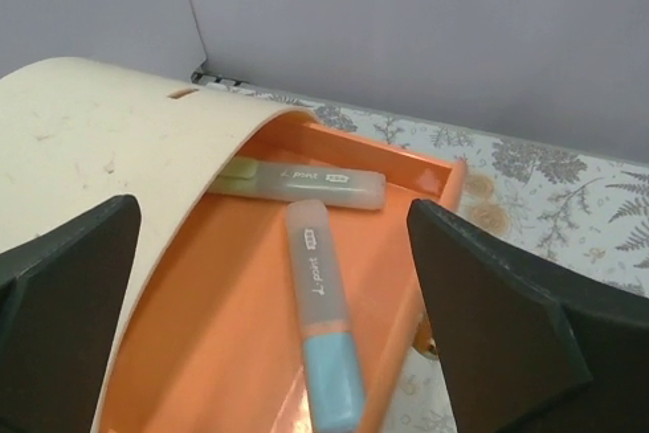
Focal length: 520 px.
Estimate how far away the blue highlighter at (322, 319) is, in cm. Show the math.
Actual size: about 2.3 cm
Edges: (299, 323), (349, 316)
Size in pixels = sqrt((349 - 299)^2 + (323 - 316)^2) = 50 px
Distance from the camera = focal length * actual size / size in pixels = 520 * 2.3 / 50 = 23.9 cm
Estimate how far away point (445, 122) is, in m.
0.619
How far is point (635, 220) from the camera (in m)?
0.471
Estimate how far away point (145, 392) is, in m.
0.232
